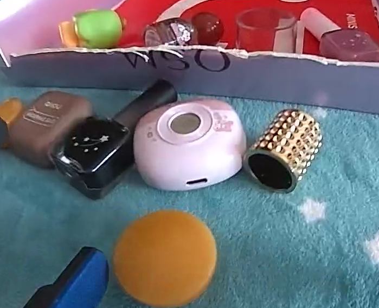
Query: Can you tell how far the spot at [165, 109] is from the camera? Tell me briefly.
Result: Depth: 152 mm.
Query: Depth of the spot at [128, 23] from the viewer? Tell me briefly.
Result: 283 mm.
Query: Which of the spot at [212, 40] and the orange disc-shaped puff seen at [164, 259] is the camera farther from? Answer in a sentence.
Result: The spot at [212, 40] is further away.
Query: Looking at this photo, what's the depth of the spot at [191, 184]? Tell me briefly.
Result: Roughly 139 mm.
Query: Depth to the spot at [323, 106], please. Tell me briefly.
Result: About 172 mm from the camera.
Query: How far off is the spot at [99, 106] from whoever took this picture? Tell me briefly.
Result: Close to 203 mm.
Query: From this vantage point, how far off is the spot at [223, 190]? Answer in a sentence.
Result: That's 145 mm.
Query: Estimate the distance that separates the spot at [165, 109] and the orange disc-shaped puff seen at [164, 259]. Answer in a sentence.
Result: It's about 70 mm.
